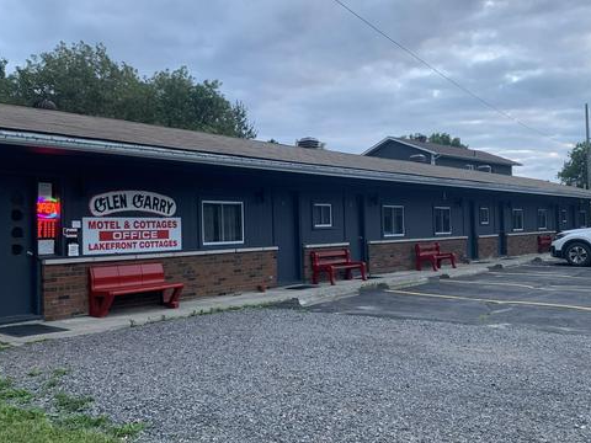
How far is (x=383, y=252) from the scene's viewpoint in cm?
1746

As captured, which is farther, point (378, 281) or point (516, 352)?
point (378, 281)

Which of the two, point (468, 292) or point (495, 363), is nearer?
point (495, 363)

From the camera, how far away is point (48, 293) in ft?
30.4

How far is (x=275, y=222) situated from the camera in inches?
553

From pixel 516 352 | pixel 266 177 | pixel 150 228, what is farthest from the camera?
pixel 266 177

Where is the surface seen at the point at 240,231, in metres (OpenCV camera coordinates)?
(-1.19, 0.23, 13.09)

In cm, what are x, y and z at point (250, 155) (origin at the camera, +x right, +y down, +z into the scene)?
(-95, -138, 1269)

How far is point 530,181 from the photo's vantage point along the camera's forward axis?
31.7 m

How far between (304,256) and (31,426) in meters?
10.6

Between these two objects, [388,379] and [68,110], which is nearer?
[388,379]

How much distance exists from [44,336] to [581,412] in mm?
6398

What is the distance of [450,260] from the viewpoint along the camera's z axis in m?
20.4

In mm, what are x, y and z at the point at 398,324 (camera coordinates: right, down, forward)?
(1545, 1550, 9232)

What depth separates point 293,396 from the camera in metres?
5.22

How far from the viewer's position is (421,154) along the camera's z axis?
139 feet

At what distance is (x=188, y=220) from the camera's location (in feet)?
38.7

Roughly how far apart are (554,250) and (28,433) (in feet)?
64.9

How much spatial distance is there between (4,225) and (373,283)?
328 inches

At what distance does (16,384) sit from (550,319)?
8027 mm

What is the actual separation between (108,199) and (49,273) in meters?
1.70

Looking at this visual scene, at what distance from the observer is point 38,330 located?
27.7 feet

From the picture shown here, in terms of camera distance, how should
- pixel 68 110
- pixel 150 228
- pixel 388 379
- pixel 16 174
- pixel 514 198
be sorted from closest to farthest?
pixel 388 379, pixel 16 174, pixel 150 228, pixel 514 198, pixel 68 110
